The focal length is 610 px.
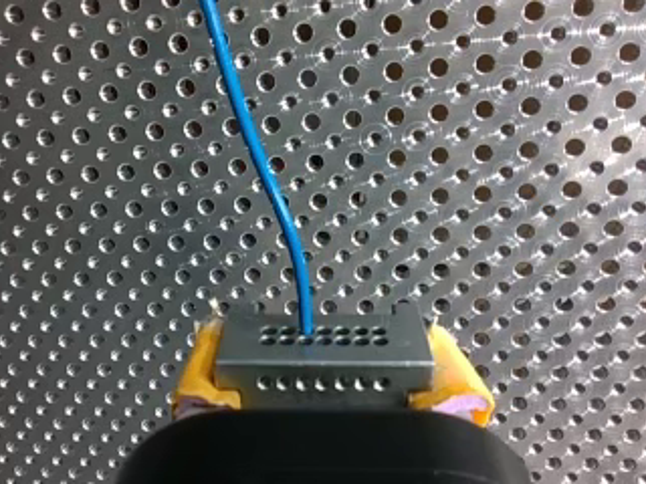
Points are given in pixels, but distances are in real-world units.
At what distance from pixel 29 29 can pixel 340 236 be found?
183 mm

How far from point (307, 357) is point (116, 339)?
271 mm

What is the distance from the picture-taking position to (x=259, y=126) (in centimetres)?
29.9

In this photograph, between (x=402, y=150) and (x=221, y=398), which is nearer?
(x=221, y=398)

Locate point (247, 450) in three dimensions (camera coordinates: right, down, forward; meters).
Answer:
(-0.010, 0.027, 0.078)

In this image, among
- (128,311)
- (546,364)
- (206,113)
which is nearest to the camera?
(206,113)

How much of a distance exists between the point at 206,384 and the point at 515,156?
0.21 meters

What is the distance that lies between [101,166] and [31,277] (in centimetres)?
8.5

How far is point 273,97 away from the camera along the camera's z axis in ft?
0.96

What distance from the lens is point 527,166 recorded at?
288 millimetres

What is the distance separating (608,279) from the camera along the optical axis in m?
0.30

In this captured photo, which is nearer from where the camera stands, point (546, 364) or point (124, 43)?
point (124, 43)

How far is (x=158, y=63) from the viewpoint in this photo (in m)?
0.29

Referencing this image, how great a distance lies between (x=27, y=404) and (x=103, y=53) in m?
0.23

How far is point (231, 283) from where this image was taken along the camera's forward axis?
1.089 ft

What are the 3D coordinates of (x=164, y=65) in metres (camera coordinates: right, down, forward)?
(-0.077, -0.086, 0.298)

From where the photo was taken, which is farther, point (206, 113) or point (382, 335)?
point (206, 113)

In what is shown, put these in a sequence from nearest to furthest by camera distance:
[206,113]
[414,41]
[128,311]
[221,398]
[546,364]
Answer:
[221,398] < [414,41] < [206,113] < [546,364] < [128,311]

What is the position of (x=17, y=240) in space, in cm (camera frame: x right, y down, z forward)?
(-17.2, -0.1, 34.1)

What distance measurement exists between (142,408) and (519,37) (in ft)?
0.96

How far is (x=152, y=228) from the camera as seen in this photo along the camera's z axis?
328mm

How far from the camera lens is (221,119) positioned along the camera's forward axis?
301 millimetres

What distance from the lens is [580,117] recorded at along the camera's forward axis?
0.28 metres
